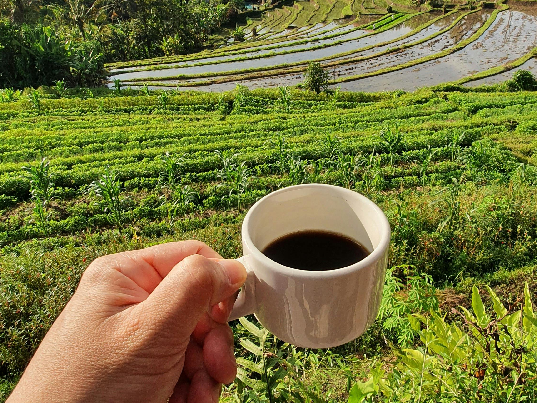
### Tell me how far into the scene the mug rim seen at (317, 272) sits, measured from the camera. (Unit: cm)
around 26.2 cm

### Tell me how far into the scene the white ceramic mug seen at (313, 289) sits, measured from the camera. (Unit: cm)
around 26.2 cm

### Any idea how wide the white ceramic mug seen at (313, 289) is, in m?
around 0.077 m

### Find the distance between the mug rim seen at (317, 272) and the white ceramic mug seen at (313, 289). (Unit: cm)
around 1.0 cm

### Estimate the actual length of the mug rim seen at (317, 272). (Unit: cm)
around 8.0 cm

